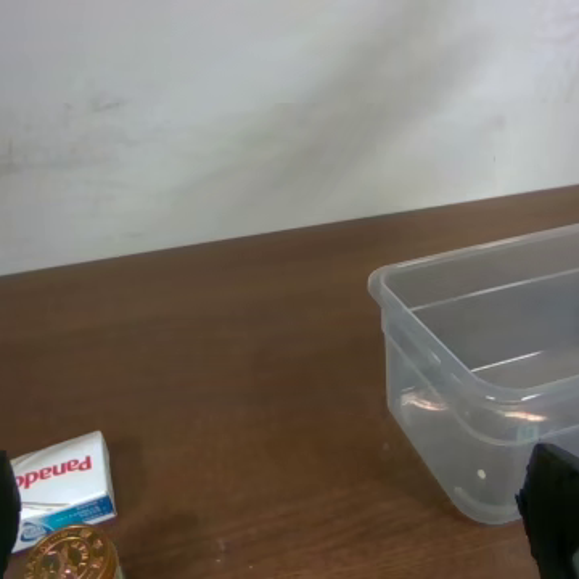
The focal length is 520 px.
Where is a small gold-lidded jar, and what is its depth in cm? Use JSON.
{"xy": [74, 554], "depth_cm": 22.1}
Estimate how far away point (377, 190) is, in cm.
64.3
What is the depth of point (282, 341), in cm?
43.6
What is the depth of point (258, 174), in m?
0.604
